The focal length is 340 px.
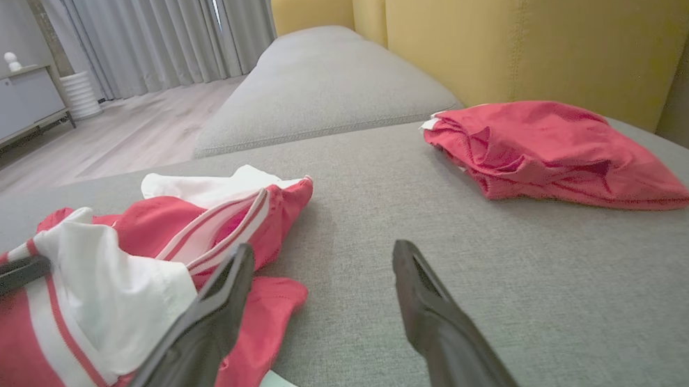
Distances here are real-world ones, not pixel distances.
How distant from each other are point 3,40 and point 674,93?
3809mm

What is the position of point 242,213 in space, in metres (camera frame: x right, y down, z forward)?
(-0.070, 0.014, 0.230)

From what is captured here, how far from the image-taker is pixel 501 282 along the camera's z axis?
21.0 centimetres

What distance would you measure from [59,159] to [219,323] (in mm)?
2561

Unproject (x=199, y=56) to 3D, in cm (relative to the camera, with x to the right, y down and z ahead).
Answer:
(-147.5, -139.7, 350.4)

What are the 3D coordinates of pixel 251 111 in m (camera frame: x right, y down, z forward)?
(-0.197, -0.173, 0.726)

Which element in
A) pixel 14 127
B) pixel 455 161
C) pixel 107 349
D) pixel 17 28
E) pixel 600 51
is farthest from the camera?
pixel 17 28

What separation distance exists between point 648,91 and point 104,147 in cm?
246.5

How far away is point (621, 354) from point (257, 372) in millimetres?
180

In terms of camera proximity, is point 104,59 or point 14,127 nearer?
point 14,127

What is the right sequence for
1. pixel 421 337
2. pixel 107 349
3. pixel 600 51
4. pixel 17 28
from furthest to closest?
1. pixel 17 28
2. pixel 600 51
3. pixel 107 349
4. pixel 421 337

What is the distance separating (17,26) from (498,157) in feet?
12.62

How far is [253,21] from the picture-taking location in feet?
11.29

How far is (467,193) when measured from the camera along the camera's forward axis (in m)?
0.29

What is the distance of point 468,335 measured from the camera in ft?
0.23

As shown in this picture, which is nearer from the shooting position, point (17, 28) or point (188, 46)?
point (17, 28)

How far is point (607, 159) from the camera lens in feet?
0.80

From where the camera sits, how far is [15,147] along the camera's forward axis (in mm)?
2377

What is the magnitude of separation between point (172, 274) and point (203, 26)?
3.87 metres

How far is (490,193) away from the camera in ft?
0.89

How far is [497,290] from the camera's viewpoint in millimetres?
206

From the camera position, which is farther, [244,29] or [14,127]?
[244,29]

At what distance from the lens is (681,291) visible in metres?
0.19
